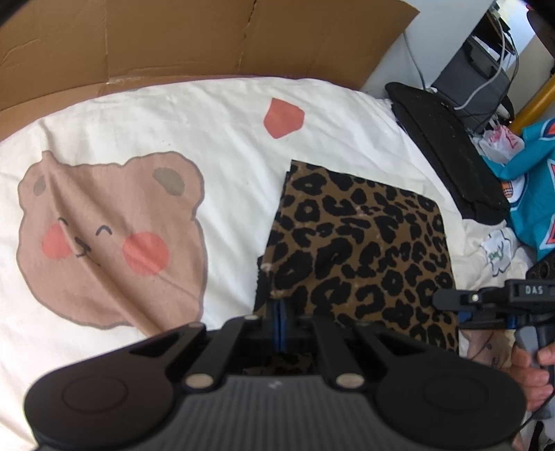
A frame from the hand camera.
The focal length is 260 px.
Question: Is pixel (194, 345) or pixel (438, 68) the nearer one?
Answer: Pixel (194, 345), by the look of it.

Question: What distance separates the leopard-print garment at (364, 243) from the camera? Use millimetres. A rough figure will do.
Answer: I'd estimate 205 mm.

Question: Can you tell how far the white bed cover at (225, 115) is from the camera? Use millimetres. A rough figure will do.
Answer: Around 258 mm.

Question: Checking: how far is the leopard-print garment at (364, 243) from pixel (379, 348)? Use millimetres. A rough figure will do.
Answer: Around 144 mm, point to point.

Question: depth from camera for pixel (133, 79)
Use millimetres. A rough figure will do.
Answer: It's 277 mm away.

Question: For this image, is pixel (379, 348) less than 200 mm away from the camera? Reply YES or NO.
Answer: YES

